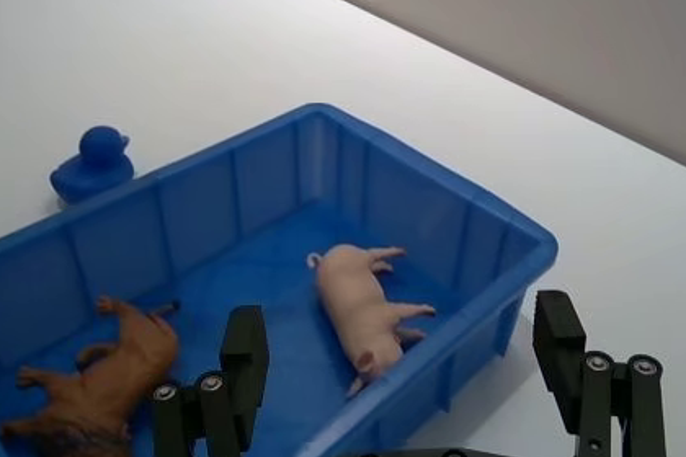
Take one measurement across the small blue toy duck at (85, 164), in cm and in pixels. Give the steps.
Physical span ≈ 4.8 cm
Edge pixels: (51, 179), (125, 148)
Span in pixels = √((125 − 51)² + (179 − 148)²) = 80 px
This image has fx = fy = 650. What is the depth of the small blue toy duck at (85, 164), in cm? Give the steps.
Distance = focal length × physical span / span in pixels = 650 × 4.8 / 80 = 39.0 cm
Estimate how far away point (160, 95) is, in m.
0.540
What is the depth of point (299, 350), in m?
0.332
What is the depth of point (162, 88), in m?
0.548
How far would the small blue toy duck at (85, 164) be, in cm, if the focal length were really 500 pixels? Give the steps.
Distance = focal length × physical span / span in pixels = 500 × 4.8 / 80 = 30.0 cm
